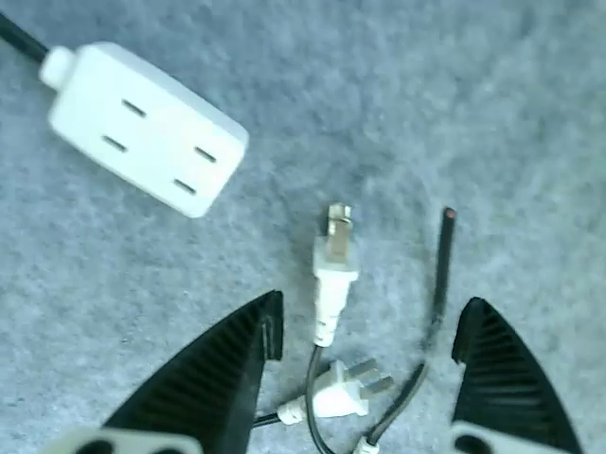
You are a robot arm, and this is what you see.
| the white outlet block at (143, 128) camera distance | 12.0cm. |
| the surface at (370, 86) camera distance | 13.2cm. |
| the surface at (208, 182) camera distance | 12.9cm. |
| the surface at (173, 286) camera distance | 17.0cm. |
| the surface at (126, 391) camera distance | 19.9cm. |
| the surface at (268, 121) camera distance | 13.8cm. |
